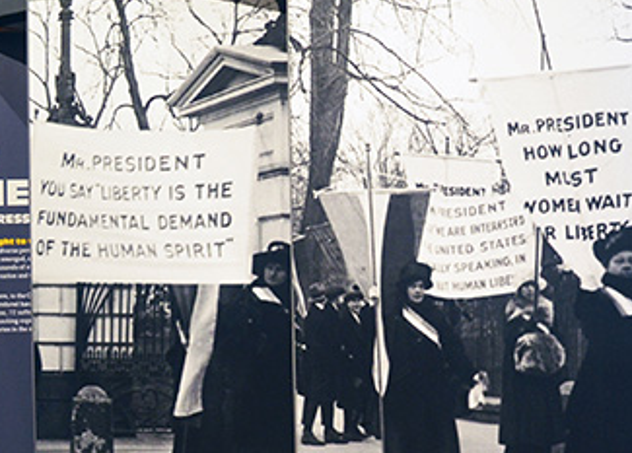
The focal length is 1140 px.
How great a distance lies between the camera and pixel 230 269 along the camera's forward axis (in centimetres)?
392

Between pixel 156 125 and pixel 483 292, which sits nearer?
pixel 483 292

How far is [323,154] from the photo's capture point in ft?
11.4

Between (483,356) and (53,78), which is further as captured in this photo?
(53,78)

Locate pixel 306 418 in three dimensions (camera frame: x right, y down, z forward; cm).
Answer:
(-3, 58, 348)

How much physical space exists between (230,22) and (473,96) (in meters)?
1.05

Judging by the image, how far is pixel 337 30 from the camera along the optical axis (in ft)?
11.4

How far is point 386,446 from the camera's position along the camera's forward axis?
11.0ft

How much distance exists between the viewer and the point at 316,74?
3.50m

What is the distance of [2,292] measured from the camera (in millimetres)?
4676

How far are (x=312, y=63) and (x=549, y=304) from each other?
1.03m

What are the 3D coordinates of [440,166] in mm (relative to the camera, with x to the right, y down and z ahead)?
(358, -174, 3289)

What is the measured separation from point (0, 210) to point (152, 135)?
0.96 meters

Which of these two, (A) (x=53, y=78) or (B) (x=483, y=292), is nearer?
(B) (x=483, y=292)

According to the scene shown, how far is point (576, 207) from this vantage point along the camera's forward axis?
123 inches

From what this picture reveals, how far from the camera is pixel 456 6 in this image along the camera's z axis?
3285 millimetres

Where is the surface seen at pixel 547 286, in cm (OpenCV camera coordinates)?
(65, 17, 315)

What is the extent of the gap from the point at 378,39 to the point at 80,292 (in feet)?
4.86

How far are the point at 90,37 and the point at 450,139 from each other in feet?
4.87

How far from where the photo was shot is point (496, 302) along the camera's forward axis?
322 cm

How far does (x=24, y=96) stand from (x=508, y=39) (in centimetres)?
225
